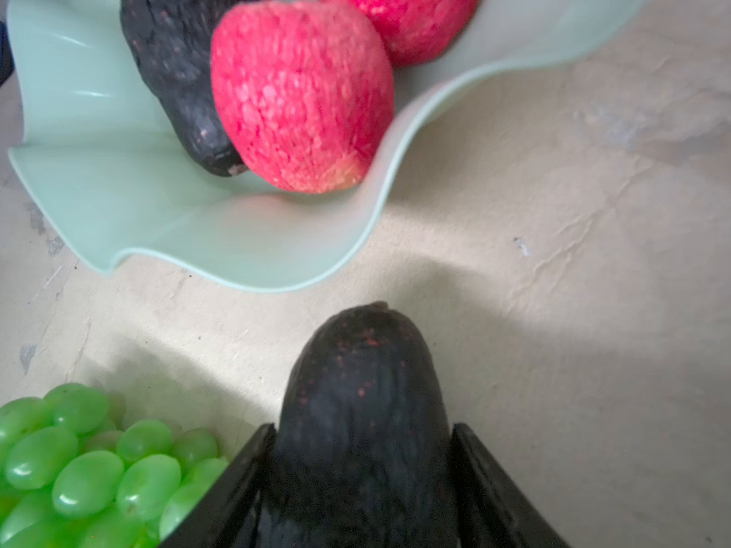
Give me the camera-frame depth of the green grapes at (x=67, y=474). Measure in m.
It's roughly 0.102 meters from the lens.
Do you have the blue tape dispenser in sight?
No
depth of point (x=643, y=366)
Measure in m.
Approximately 0.092 meters.
